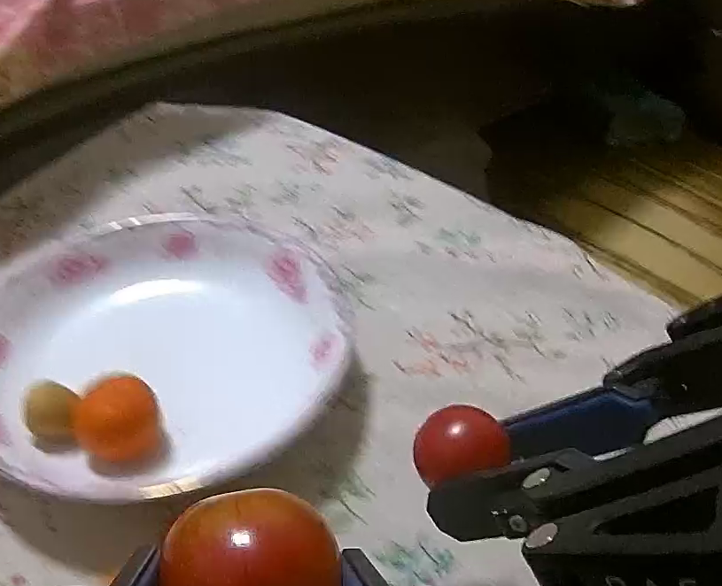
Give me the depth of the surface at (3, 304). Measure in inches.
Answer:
11.8 in.
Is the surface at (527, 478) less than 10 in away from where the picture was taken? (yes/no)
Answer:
Yes.
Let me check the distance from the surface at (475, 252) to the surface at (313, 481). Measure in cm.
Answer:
17.9 cm.
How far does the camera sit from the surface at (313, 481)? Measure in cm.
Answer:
26.1 cm.
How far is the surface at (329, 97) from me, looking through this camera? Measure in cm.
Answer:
60.5 cm.
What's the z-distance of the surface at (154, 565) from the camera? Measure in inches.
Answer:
5.0 in.
